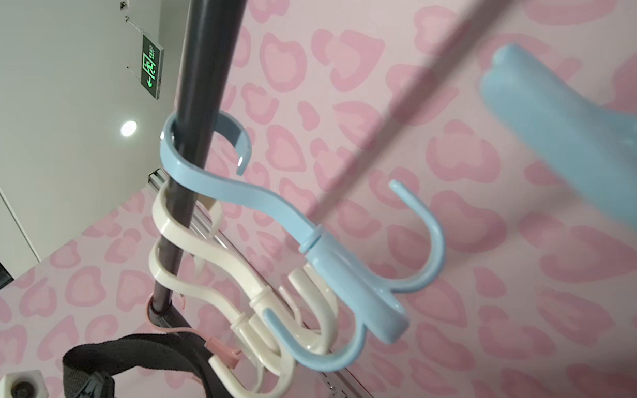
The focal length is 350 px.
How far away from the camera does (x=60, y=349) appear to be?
1.886 ft

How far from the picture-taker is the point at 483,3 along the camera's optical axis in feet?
1.046

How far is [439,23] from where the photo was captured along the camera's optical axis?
13.41 inches

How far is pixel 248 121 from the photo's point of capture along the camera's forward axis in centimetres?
51.2

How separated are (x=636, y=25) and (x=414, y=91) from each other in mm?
148

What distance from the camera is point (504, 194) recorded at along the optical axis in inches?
14.05

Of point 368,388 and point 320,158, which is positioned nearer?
point 320,158

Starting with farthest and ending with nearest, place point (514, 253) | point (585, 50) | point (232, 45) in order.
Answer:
point (514, 253), point (585, 50), point (232, 45)

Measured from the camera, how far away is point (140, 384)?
2.096 ft

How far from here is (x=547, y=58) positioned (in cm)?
30.6

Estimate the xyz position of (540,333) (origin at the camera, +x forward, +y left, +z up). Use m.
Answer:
(0.412, -0.214, -0.123)

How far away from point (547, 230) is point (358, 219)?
0.175m

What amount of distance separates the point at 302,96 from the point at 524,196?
0.815ft

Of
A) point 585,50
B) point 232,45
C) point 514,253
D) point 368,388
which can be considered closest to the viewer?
point 232,45

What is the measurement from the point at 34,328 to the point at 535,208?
2.562 feet

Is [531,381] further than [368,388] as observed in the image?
No

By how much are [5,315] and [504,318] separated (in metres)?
0.797

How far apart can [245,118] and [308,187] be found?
14.6 cm

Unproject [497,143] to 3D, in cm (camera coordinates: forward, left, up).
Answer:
(34.2, -15.1, 4.7)

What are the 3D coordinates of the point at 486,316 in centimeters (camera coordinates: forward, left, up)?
(43.9, -17.7, -11.8)

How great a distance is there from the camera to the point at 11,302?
0.578m

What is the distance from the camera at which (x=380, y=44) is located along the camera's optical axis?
37.5 centimetres

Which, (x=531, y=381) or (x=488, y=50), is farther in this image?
(x=531, y=381)
